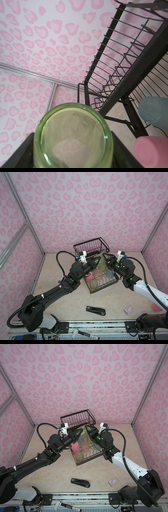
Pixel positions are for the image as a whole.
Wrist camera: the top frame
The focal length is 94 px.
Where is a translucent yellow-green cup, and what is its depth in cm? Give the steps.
Pixel: (73, 130)
Endpoints: (34, 135), (111, 135)
Apparent size = 111 - 34 = 77 px
True size: about 6.2 cm
Distance = focal length * true size / apparent size = 94 * 6.2 / 77 = 7.6 cm
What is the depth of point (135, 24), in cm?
36.5
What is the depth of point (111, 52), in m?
0.494
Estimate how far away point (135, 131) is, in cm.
31.7
